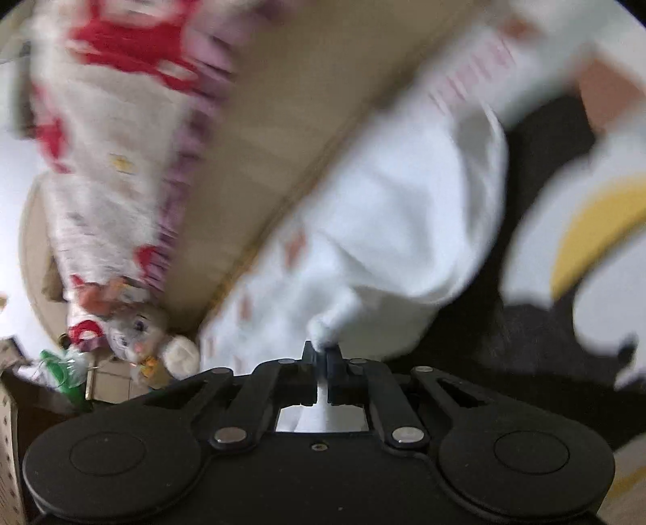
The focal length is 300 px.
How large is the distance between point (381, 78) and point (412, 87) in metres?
0.057

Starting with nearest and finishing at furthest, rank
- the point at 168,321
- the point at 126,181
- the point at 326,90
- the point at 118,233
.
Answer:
the point at 326,90, the point at 126,181, the point at 118,233, the point at 168,321

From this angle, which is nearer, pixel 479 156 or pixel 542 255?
pixel 542 255

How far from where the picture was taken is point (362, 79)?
328 mm

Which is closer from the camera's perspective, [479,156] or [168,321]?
[479,156]

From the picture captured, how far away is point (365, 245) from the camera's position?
0.975 ft

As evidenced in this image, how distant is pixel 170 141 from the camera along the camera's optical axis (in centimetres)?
37.9

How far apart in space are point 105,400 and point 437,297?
1.115 m

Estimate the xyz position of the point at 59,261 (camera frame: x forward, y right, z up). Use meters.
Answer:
(0.765, -0.912, 0.071)

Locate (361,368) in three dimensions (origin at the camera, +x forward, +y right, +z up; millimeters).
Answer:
(99, 15, -29)

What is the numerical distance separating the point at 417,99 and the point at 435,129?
2.57 inches

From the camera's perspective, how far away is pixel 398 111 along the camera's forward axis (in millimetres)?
303

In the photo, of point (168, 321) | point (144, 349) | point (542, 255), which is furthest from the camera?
point (168, 321)

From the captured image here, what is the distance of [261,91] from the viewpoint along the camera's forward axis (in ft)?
1.118

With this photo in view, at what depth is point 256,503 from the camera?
1.56 inches

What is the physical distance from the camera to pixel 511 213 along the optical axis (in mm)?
168

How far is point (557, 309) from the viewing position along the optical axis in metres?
0.128

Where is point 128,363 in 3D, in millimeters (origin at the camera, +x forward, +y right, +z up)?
(921, -697, -299)

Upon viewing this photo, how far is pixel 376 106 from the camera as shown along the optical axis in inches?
13.73

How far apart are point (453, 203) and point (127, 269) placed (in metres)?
0.766

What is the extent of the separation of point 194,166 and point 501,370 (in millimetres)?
486

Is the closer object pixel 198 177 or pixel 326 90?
pixel 326 90

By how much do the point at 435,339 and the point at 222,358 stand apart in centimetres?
55.1
